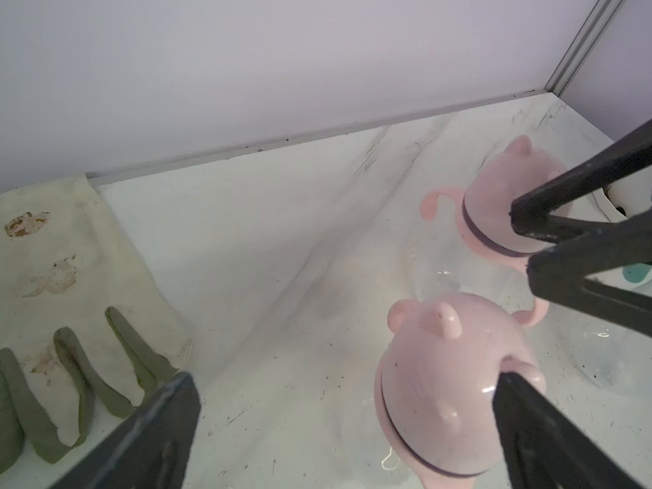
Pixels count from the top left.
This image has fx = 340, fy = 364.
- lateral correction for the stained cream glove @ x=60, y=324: left
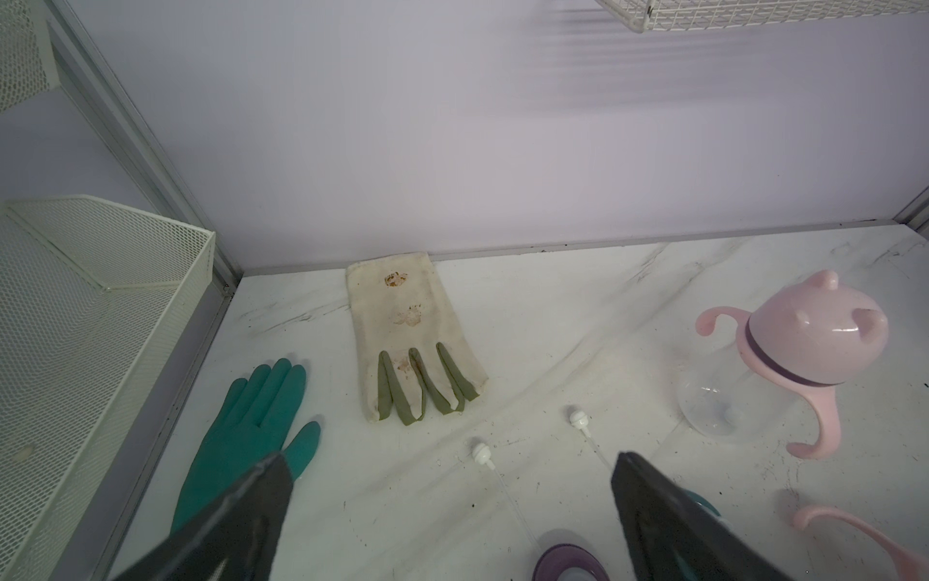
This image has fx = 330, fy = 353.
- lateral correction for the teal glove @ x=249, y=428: left
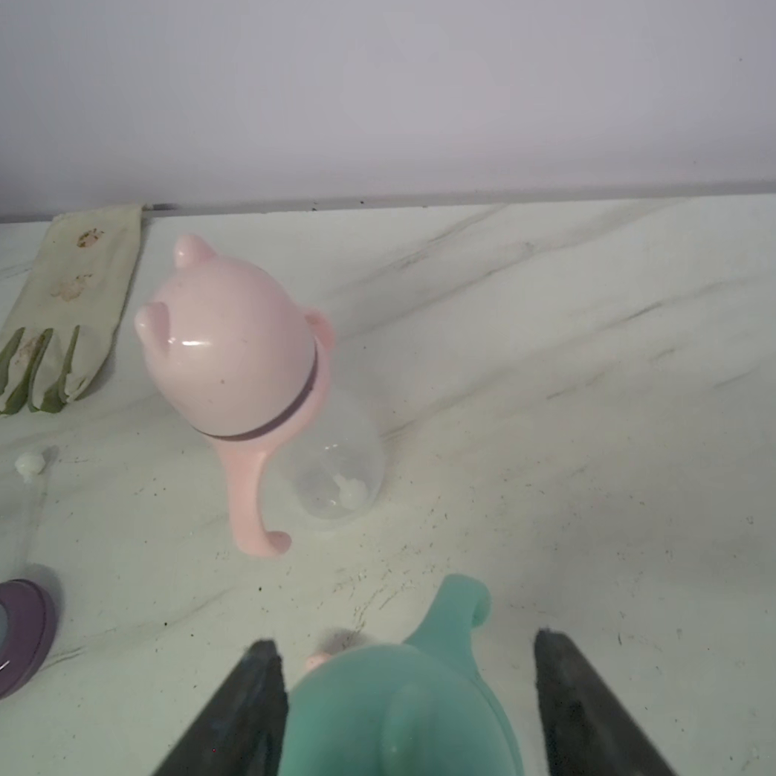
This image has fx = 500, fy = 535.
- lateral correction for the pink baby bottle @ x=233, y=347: left
